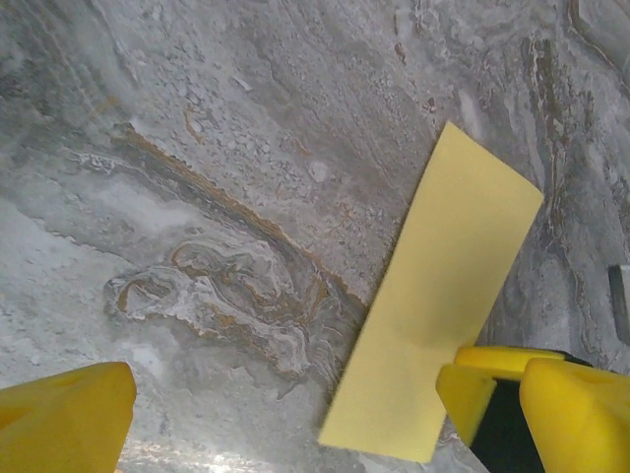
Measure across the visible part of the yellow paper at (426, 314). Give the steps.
True size: about 20.0 cm
Edge pixels: (368, 451), (495, 157)
Apparent size = sqrt((495 - 368)^2 + (451 - 157)^2) = 320 px
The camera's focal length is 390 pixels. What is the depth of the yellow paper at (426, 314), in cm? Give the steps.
Distance = focal length * true size / apparent size = 390 * 20.0 / 320 = 24.4 cm
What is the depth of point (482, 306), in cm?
26.5
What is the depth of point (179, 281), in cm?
16.7
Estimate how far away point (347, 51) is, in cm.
19.4
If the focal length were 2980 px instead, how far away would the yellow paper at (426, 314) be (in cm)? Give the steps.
Distance = focal length * true size / apparent size = 2980 * 20.0 / 320 = 186.2 cm
